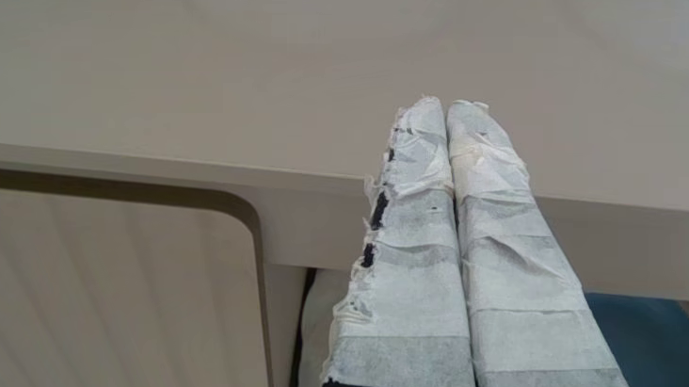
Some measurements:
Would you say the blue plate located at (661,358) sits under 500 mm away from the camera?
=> nope
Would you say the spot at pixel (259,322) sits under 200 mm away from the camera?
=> nope
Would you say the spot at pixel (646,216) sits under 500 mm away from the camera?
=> yep
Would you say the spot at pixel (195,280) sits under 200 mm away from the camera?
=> nope
